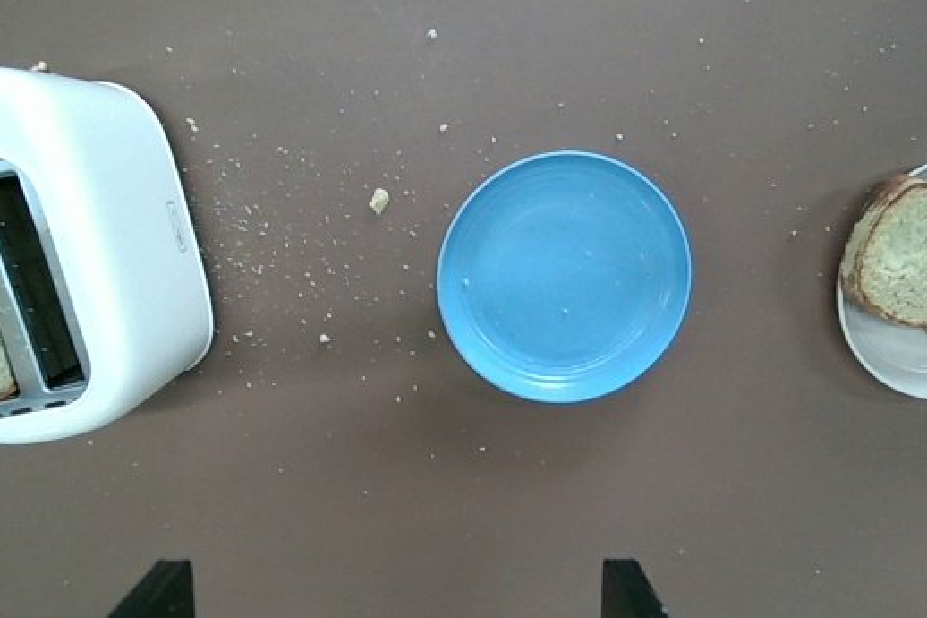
Operator: If the robot was trying to centre the toaster, did its aim overshoot to the right?
Robot: Yes.
Operator: Seen from the camera, would moving leftward make the gripper's sideways miss of the toaster worse?
Robot: No.
